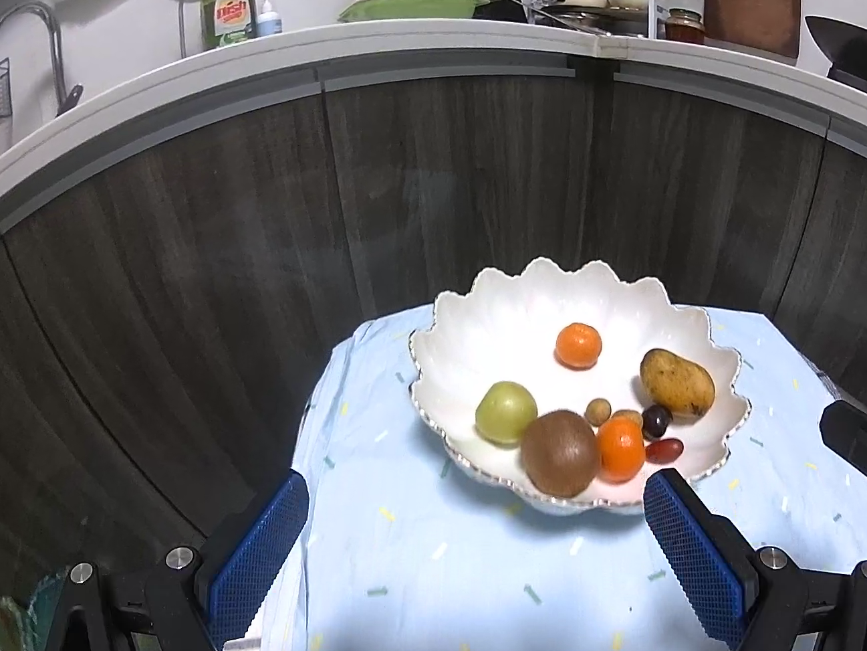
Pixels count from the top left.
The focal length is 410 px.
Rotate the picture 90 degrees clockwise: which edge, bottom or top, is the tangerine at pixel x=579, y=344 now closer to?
bottom
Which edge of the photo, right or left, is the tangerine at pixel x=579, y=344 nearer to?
right
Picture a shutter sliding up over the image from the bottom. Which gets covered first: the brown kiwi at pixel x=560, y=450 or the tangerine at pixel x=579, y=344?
the brown kiwi
